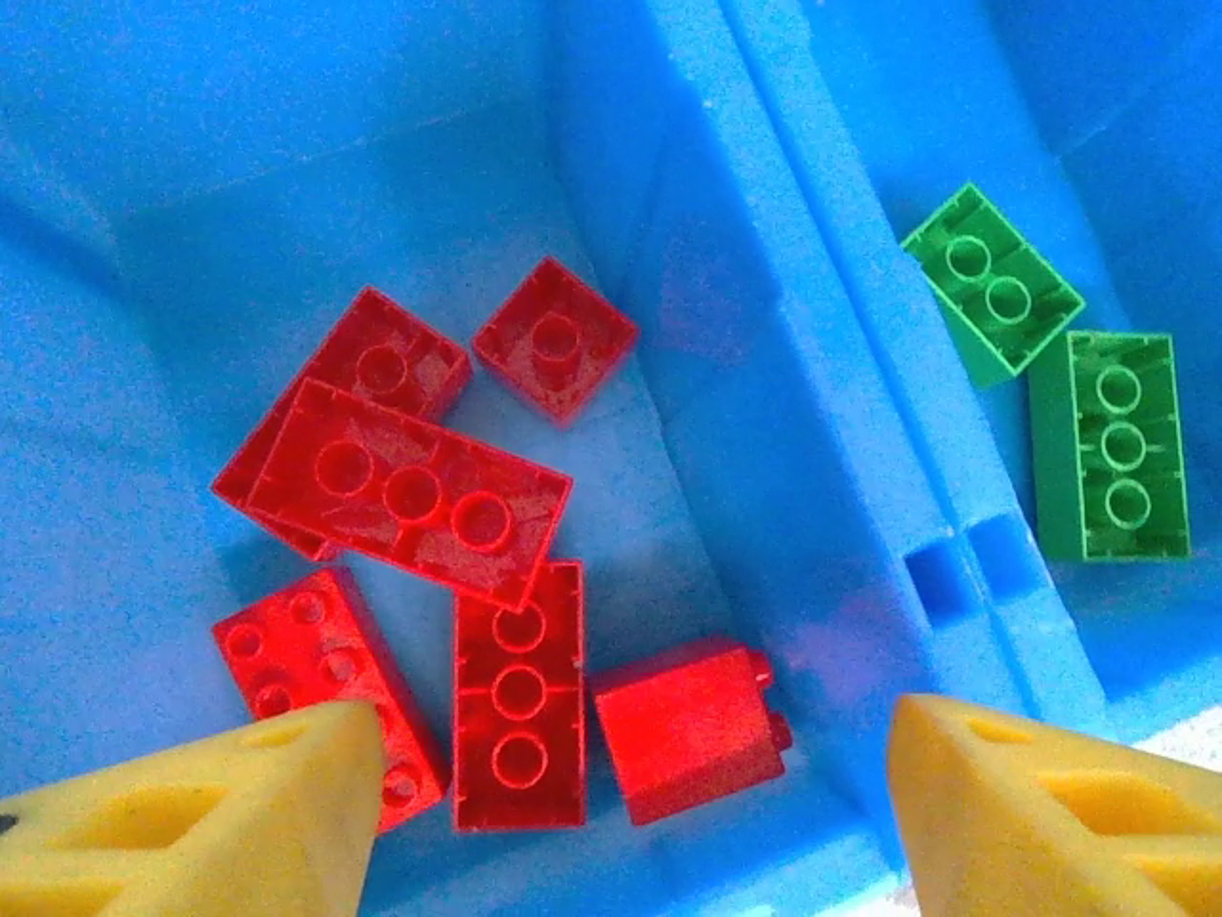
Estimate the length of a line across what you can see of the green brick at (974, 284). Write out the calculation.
Physical size ≈ 4.8 cm
Endpoints: (920, 227), (1039, 352)
Size in the image = sqrt((1039 - 920)^2 + (352 - 227)^2) = 173 px
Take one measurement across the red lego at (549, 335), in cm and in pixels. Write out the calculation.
Physical size ≈ 3.2 cm
Endpoints: (507, 300), (602, 380)
Size in the image = sqrt((602 - 507)^2 + (380 - 300)^2) = 124 px
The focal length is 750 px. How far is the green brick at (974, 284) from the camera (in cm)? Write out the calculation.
Depth = focal length * physical size / size in the image = 750 * 4.8 / 173 = 20.8 cm
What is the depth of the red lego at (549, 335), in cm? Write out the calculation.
Depth = focal length * physical size / size in the image = 750 * 3.2 / 124 = 19.4 cm
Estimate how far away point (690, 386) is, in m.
0.17
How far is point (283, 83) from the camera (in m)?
0.18
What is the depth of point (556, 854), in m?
0.18
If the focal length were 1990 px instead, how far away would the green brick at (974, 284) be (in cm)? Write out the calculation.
Depth = focal length * physical size / size in the image = 1990 * 4.8 / 173 = 55.2 cm
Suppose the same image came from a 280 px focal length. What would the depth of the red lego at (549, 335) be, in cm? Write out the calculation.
Depth = focal length * physical size / size in the image = 280 * 3.2 / 124 = 7.2 cm
